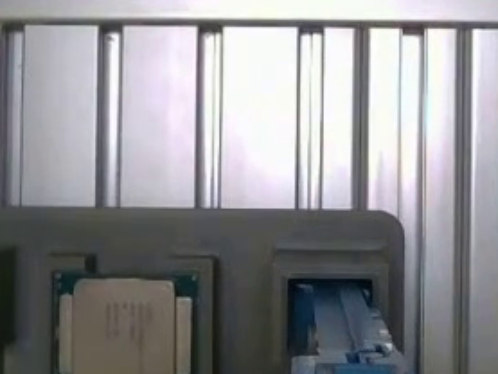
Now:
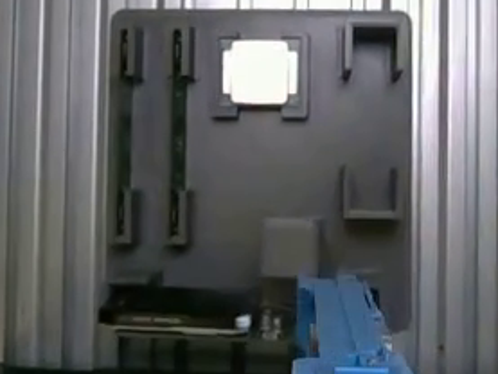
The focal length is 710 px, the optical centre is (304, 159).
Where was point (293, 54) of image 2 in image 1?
[186, 303]
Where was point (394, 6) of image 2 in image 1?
[373, 197]
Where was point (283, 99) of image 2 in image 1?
out of view
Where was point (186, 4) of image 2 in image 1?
[8, 189]
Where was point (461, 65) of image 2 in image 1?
[491, 304]
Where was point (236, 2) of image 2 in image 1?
[93, 189]
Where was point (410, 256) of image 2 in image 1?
out of view
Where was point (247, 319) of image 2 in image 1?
out of view
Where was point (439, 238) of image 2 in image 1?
out of view
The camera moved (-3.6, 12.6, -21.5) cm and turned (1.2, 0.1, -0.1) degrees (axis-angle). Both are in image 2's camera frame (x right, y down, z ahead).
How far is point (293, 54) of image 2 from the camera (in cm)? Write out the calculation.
Same point in image 1: (186, 303)
Lens distortion: small
Corrected for the turn = (186, 303) rotated by (-1.2, -0.1, 0.1) degrees = (184, 318)
Disparity in y = 318 − 54 = 264 px
Pixels from centre = 318 − 159 = 159 px
Depth = (focal length × move down − pixels from centre × move ahead) ÷ disparity = (710 × 12.6 − 159 × (-21.5)) ÷ 264 = (8946 − (-3418.5)) ÷ 264 = 12364.5 ÷ 264 = 46.8 cm
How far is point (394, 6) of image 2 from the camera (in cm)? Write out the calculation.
Same point in image 1: (373, 197)
Lens distortion: small
Corrected for the turn = (373, 197) rotated by (-1.2, -0.1, 0.1) degrees = (372, 212)
Disparity in y = 212 − 6 = 206 px
Pixels from centre = 212 − 159 = 53 px
Depth = (focal length × move down − pixels from centre × move ahead) ÷ disparity = (710 × 12.6 − 53 × (-21.5)) ÷ 206 = (8946 − (-1139.5)) ÷ 206 = 10085.5 ÷ 206 = 49.0 cm
